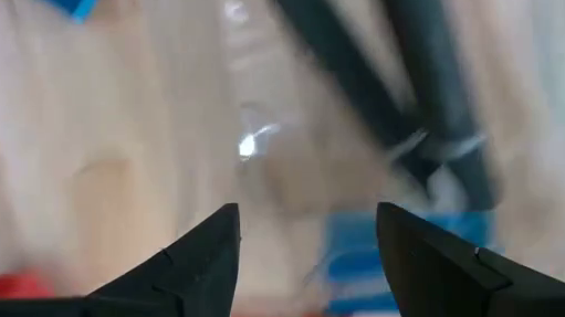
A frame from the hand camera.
sensor-to-surface at (560, 186) distance:
23.8 cm
depth to the surface at (414, 315):
8.4 cm
the surface at (477, 135) depth from viewpoint:
23.3 cm
